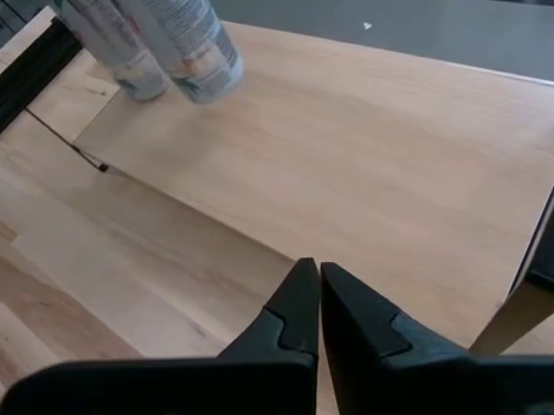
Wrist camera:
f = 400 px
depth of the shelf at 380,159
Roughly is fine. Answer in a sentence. The shelf at 380,159 is at a depth of 28 cm.
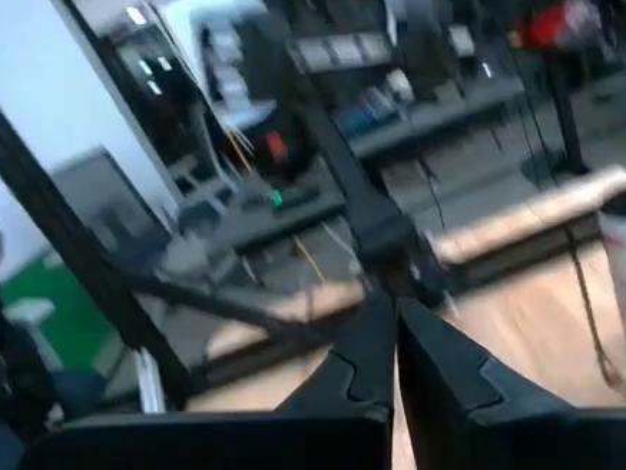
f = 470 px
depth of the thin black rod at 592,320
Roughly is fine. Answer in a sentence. The thin black rod at 592,320 is at a depth of 45 cm.
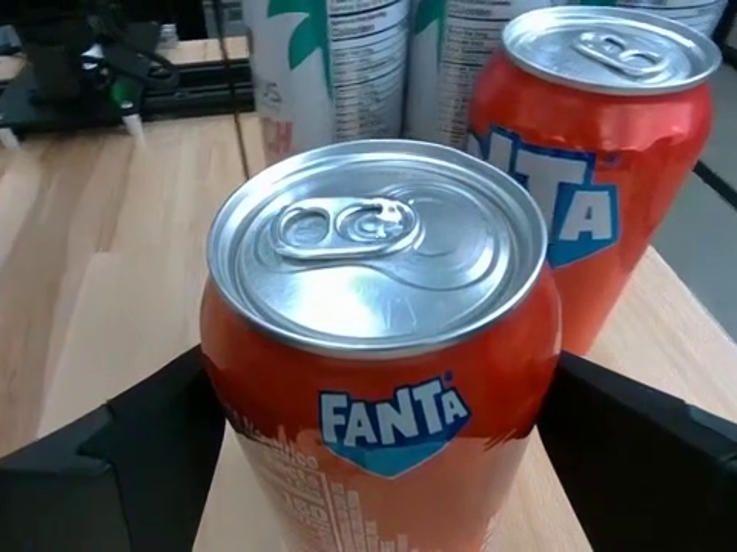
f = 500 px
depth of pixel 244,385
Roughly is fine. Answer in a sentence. Pixel 244,385 is at a depth of 8 cm.
